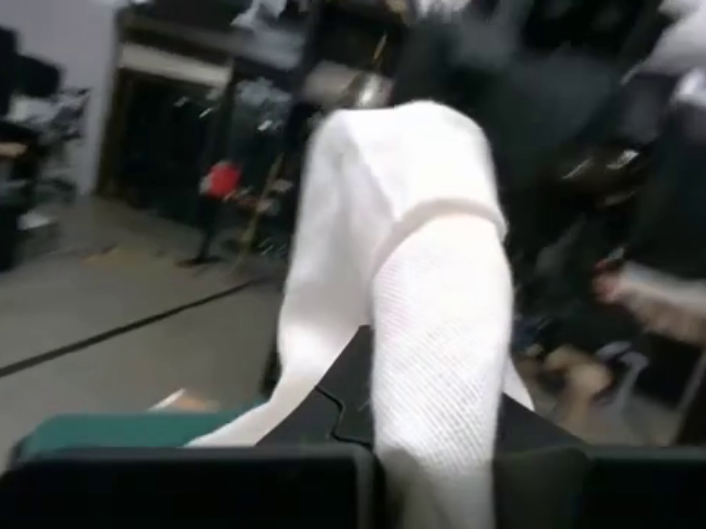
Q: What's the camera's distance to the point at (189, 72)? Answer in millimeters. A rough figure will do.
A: 5322
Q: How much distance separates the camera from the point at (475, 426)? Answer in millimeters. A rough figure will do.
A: 62
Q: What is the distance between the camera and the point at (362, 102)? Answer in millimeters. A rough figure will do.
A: 156
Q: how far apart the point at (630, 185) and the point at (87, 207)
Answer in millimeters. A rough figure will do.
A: 6569
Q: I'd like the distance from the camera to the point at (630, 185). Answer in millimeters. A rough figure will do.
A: 164
